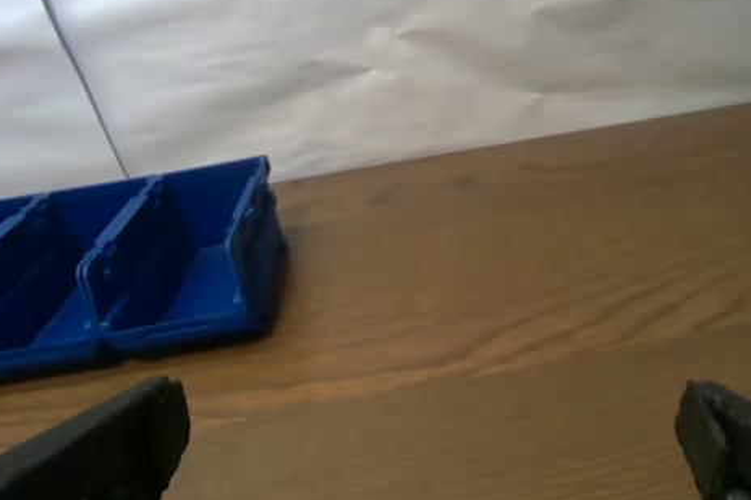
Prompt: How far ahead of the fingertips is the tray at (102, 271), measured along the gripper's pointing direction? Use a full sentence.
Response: The tray at (102, 271) lies ahead of the gripper tips, along the gripper axis, by 21.6cm.

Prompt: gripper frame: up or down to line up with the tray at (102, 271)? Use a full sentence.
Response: In the gripper's own frame, pointing straight at the tray at (102, 271) requires the gripper to move down.

